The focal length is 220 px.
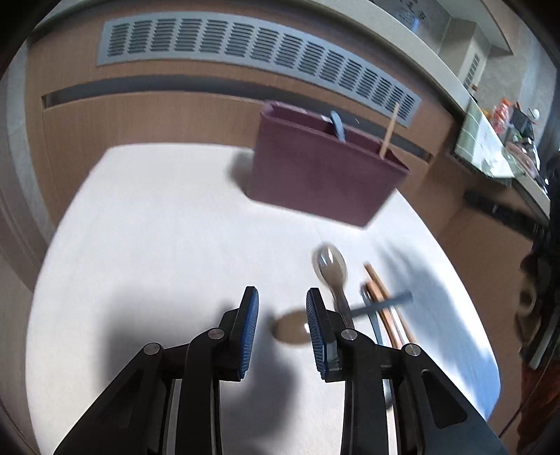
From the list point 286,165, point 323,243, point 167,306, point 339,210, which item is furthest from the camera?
point 339,210

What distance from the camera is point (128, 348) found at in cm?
10.8

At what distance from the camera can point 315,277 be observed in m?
0.204

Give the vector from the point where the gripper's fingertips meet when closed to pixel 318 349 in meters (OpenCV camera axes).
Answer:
(0.015, 0.011, -0.053)

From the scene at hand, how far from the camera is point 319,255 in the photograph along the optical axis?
0.702 ft

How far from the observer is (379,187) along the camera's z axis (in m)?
0.235

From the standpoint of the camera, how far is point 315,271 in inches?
8.29

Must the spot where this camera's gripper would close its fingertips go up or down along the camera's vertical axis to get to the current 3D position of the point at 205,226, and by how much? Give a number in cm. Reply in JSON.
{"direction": "up", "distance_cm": 4.4}

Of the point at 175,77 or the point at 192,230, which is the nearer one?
the point at 192,230

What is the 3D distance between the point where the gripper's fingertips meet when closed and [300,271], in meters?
0.077

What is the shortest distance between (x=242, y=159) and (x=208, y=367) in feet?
1.008

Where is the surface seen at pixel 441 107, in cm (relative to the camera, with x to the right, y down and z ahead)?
(37.7, -30.1, 33.0)

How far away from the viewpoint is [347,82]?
281 millimetres

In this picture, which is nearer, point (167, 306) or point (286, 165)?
point (167, 306)

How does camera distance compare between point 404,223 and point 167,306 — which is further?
point 404,223

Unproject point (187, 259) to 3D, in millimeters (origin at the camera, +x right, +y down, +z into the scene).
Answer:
(-82, 21, 175)

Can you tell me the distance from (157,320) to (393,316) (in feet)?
0.730

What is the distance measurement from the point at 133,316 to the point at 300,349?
5.16 inches

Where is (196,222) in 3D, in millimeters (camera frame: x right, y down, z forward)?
(-85, -14, 206)

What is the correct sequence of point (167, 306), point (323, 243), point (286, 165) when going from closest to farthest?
point (167, 306) < point (286, 165) < point (323, 243)

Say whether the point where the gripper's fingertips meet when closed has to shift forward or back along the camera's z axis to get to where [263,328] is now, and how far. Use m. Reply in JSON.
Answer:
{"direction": "forward", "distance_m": 0.025}

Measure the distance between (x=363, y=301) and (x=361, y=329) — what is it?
0.033 meters

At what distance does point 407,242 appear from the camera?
30.4 cm

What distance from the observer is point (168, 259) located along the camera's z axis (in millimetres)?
168

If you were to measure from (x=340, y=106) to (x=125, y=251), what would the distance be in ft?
1.241

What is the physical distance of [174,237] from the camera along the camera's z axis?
0.186 m

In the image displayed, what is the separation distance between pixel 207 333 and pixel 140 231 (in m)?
0.152
